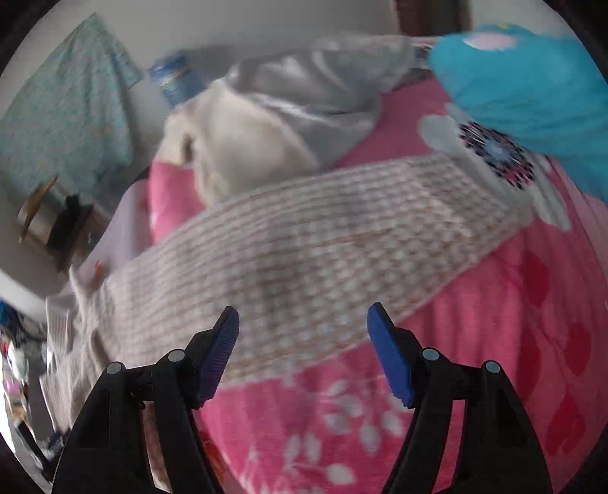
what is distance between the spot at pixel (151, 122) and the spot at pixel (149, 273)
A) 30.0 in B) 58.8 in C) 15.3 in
B)
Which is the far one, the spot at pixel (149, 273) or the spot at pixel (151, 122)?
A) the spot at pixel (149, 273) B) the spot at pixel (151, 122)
B)
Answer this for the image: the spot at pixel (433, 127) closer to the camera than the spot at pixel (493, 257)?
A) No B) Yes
A)
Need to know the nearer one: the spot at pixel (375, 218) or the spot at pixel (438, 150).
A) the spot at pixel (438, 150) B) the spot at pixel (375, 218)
B)
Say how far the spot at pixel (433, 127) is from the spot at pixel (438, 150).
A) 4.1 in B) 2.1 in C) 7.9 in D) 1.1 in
B)
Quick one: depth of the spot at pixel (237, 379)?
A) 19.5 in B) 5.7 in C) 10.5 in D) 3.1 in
B)
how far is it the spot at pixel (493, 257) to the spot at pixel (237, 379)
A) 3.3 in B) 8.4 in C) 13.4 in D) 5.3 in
B)
